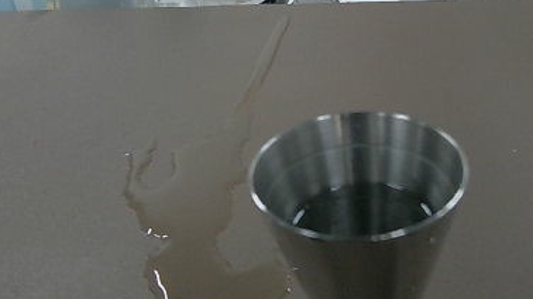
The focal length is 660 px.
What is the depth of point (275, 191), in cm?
15.1
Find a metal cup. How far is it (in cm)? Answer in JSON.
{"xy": [357, 191], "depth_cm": 16.0}
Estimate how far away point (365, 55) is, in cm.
46.6
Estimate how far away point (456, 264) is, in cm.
27.6
